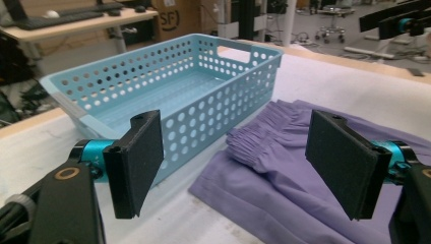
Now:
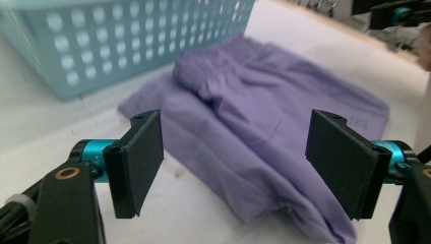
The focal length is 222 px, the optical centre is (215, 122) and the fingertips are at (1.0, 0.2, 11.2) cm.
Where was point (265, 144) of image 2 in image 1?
[325, 211]
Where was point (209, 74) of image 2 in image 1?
[258, 147]
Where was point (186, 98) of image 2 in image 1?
[244, 173]
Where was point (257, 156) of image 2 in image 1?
[322, 223]
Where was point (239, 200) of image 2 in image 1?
out of view
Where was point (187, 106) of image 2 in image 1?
[247, 181]
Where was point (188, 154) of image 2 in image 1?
[257, 225]
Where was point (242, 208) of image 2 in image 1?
out of view
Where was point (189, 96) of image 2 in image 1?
[246, 171]
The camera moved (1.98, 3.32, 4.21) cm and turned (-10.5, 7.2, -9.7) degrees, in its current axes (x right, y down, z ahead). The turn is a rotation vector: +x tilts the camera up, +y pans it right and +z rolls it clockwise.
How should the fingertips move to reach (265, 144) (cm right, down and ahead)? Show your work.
In image 1: (325, 211)
Lens distortion: small
Without the rotation = (325, 211) rotated by (10.5, -7.2, 9.7) degrees = (276, 177)
Disparity in y = 177 - 144 = 33 px
Pixels from centre = 177 - 122 = 55 px
Depth = (focal length * move down - pixels from centre * move ahead) / disparity = (222 * 3.32 - 55 * 4.21) / 33 = (737.04 - 231.55) / 33 = 505.49 / 33 = 15.3 cm
Right of the camera = (x - centre x) * depth / focal length = (265 - 215) * 15.3 / 222 = 3.4 cm
Down from the camera = (y - centre y) * depth / focal length = (144 - 122) * 15.3 / 222 = 1.5 cm
From the fingertips = (right, down, depth) - fingertips = (3.4, 1.5, 15.3) - (1.0, 0.2, 11.2) = (2.4, 1.3, 4.1) cm
Would closing now pinch that exact spot? no
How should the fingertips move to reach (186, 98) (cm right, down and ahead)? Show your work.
In image 1: (244, 173)
Lens distortion: small
Without the rotation = (244, 173) rotated by (10.5, -7.2, 9.7) degrees = (210, 133)
Disparity in y = 133 - 98 = 35 px
Pixels from centre = 133 - 122 = 11 px
Depth = (focal length * move down - pixels from centre * move ahead) / disparity = (222 * 3.32 - 11 * 4.21) / 35 = (737.04 - 46.31) / 35 = 690.73 / 35 = 19.7 cm
Right of the camera = (x - centre x) * depth / focal length = (186 - 215) * 19.7 / 222 = -2.6 cm
Down from the camera = (y - centre y) * depth / focal length = (98 - 122) * 19.7 / 222 = -2.1 cm
From the fingertips = (right, down, depth) - fingertips = (-2.6, -2.1, 19.7) - (1.0, 0.2, 11.2) = (-3.6, -2.3, 8.5) cm
Would closing now pinch that exact spot? no
